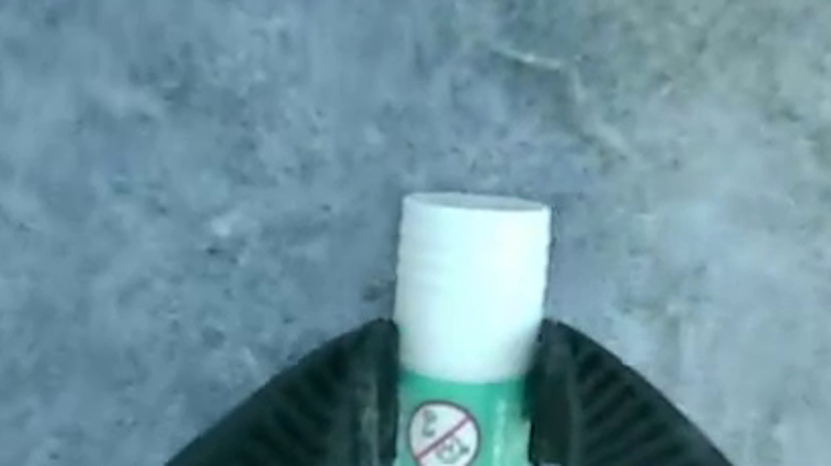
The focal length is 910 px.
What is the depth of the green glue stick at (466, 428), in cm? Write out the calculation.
Physical size ≈ 1.7 cm
Opposite edges: (398, 423), (527, 433)
Size in pixels = √((527 - 398)² + (433 - 423)²) = 129 px
Depth = focal length × physical size / size in pixels = 910 × 1.7 / 129 = 12.0 cm
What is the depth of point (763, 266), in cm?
12.8
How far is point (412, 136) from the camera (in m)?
0.12
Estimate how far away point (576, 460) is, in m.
0.10
